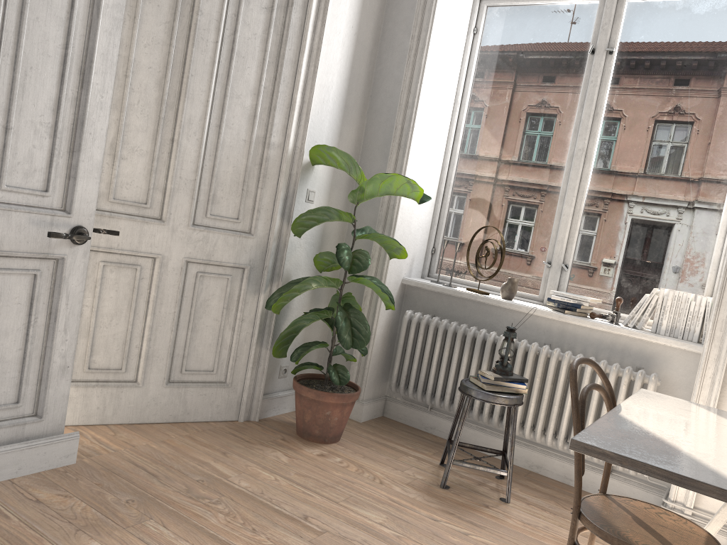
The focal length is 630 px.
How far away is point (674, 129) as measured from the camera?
3.54 m

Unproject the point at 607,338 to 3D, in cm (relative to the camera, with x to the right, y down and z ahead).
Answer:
(135, 33, 348)

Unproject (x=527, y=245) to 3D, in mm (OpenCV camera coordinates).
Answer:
(1034, -203, 3980)

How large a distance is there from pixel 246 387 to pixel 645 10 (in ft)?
10.4

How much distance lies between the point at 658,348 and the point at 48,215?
9.83 feet

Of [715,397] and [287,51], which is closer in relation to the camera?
[715,397]

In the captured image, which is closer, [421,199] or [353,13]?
[421,199]

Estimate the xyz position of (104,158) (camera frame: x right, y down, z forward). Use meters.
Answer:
(-1.24, -0.57, 3.01)

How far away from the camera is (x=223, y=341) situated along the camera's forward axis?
3.50 meters

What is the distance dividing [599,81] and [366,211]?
5.22 ft

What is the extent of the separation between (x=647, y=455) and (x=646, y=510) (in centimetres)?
66

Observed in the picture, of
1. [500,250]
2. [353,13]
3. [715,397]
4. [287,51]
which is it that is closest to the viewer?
[715,397]

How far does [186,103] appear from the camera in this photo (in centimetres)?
316

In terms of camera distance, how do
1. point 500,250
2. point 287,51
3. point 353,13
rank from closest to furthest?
1. point 287,51
2. point 353,13
3. point 500,250

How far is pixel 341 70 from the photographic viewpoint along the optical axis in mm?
3756

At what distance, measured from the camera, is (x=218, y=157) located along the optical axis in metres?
3.30

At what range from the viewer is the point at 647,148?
361cm

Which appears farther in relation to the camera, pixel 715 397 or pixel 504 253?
pixel 504 253

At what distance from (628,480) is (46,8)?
3.50 meters

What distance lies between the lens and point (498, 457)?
3778 mm

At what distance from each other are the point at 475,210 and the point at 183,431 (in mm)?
2277

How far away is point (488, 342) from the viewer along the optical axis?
366 cm

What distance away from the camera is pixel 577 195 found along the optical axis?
3.80 m
